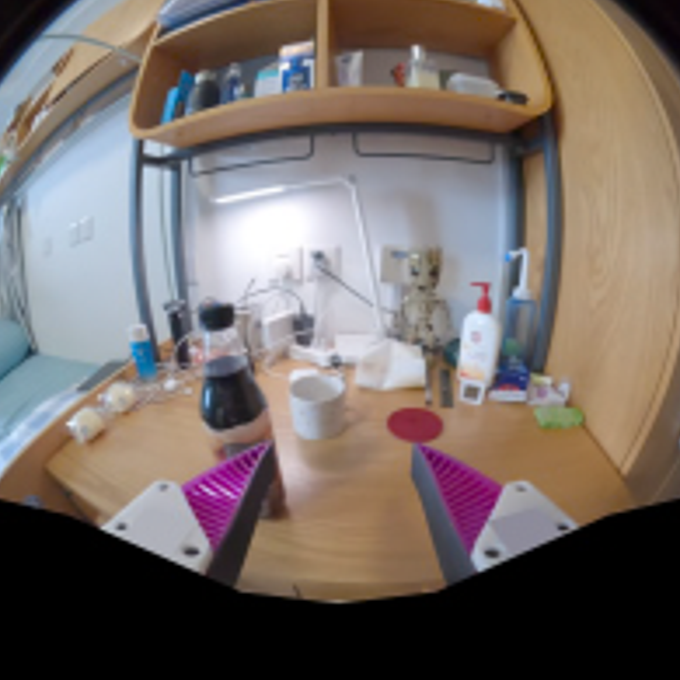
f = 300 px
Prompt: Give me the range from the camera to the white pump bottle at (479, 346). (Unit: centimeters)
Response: 50.4 cm

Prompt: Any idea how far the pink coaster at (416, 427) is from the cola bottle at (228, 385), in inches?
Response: 12.4 in

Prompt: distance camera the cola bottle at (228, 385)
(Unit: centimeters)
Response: 22.7 cm

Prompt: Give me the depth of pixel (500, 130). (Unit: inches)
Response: 17.7 in

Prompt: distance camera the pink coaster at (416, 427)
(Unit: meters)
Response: 0.446 m

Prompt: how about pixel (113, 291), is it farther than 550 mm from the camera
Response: yes

